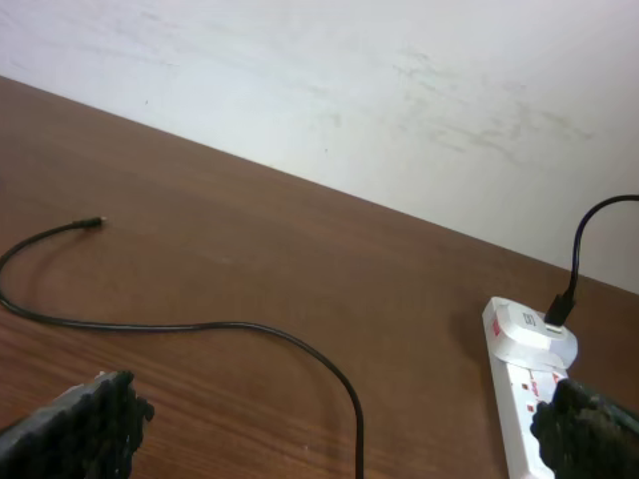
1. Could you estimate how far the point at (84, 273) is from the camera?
The point at (84, 273) sits about 35.4 centimetres away.
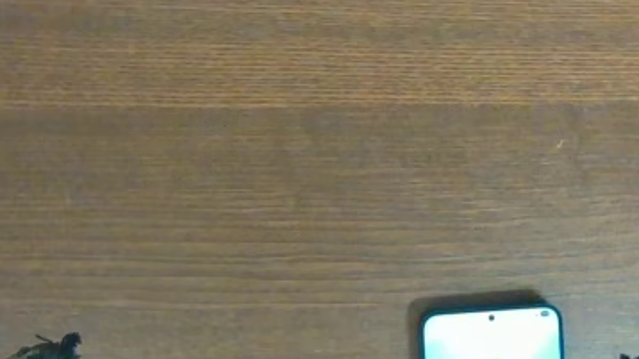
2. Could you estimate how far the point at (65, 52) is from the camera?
The point at (65, 52) sits about 30.4 centimetres away.
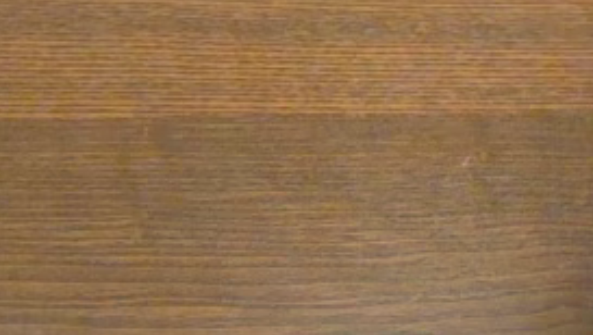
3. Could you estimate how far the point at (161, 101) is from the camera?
The point at (161, 101) sits about 30.2 centimetres away.
